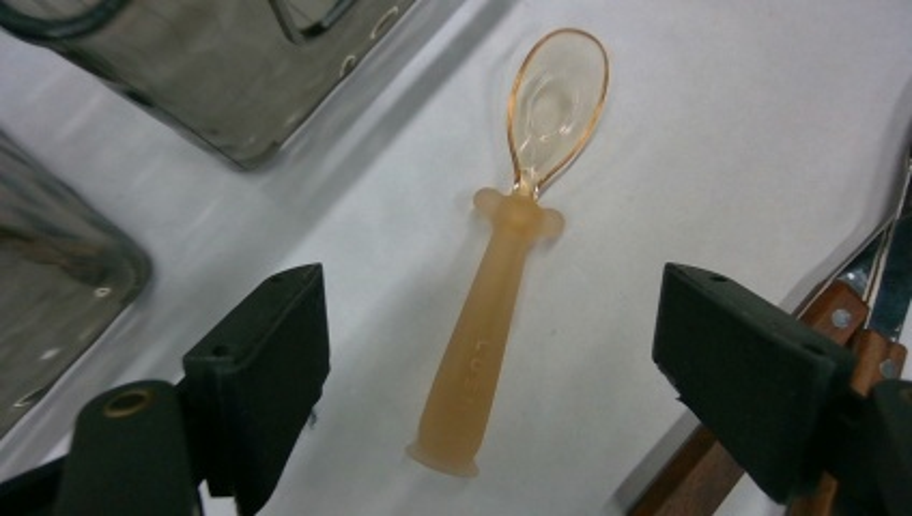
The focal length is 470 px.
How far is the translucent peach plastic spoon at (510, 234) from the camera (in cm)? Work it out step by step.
Real span ≈ 14.3 cm
Opposite edges: (433, 466), (579, 30)
Span in the image = √((579 − 433)² + (466 − 30)²) = 460 px
Distance from the camera = focal length × real span ÷ span in the image = 470 × 14.3 ÷ 460 = 14.6 cm
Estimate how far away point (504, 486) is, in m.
0.139
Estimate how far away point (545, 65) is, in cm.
15.1
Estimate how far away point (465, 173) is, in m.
0.147
